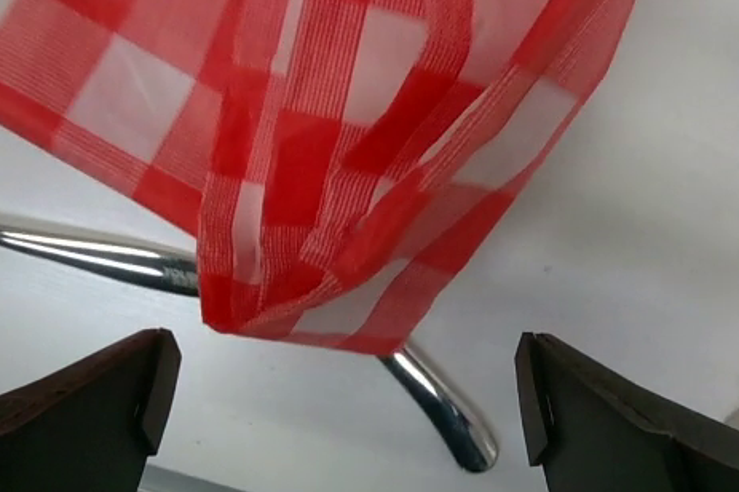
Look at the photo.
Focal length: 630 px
**Question:** State whether the metal fork at (147, 264) appears left or right of the gripper.
**Answer:** left

**Question:** What's the z-distance of the metal fork at (147, 264) from the camera? Give it in centimetres.
**Answer:** 23.9

